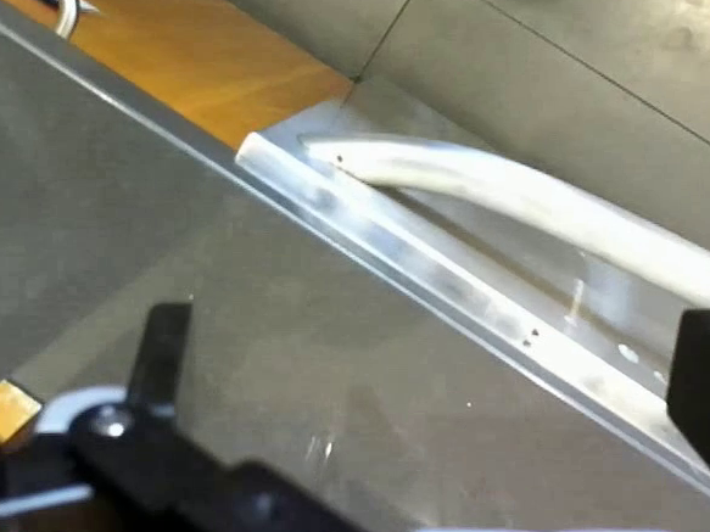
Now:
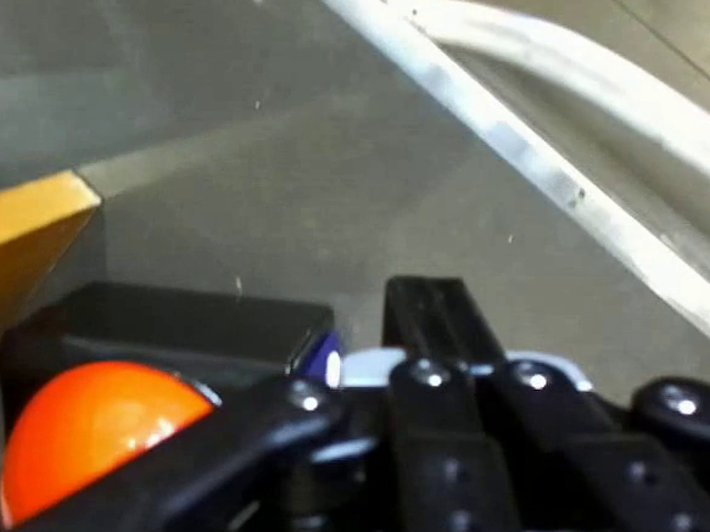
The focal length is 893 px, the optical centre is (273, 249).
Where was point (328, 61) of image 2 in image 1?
[258, 245]
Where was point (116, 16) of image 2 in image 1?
[32, 220]
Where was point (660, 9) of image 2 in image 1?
[582, 38]
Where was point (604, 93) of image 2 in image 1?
[542, 214]
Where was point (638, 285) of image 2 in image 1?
[607, 437]
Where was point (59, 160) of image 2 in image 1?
out of view
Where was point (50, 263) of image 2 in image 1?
out of view
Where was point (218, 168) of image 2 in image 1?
hidden
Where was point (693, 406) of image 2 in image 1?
on the gripper
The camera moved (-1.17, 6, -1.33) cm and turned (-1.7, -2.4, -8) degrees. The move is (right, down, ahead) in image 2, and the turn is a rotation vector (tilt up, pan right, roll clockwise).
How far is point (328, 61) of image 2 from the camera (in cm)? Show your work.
Match in image 1: (258, 245)
Lens distortion: small
With the camera's turn undone = (258, 245) rotated by (1.7, 2.4, 8) degrees = (298, 219)
Shift in y = 219 - 61 = 158 px
Pixels from centre = 219 - 249 = -30 px
Depth = (focal length * move down - pixels from centre * move ahead) / shift = (893 * 6 - (-30) * (-1.33)) / 158 = (5358 - 39.9) / 158 = 5318.1 / 158 = 33.7 cm
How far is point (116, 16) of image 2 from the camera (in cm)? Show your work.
Match in image 1: (32, 220)
Lens distortion: small
With the camera's turn undone = (32, 220) rotated by (1.7, 2.4, 8) degrees = (79, 164)
Shift in y = 164 - 16 = 148 px
Pixels from centre = 164 - 249 = -85 px
Depth = (focal length * move down - pixels from centre * move ahead) / shift = (893 * 6 - (-85) * (-1.33)) / 148 = (5358 - 113.05) / 148 = 5244.95 / 148 = 35.4 cm
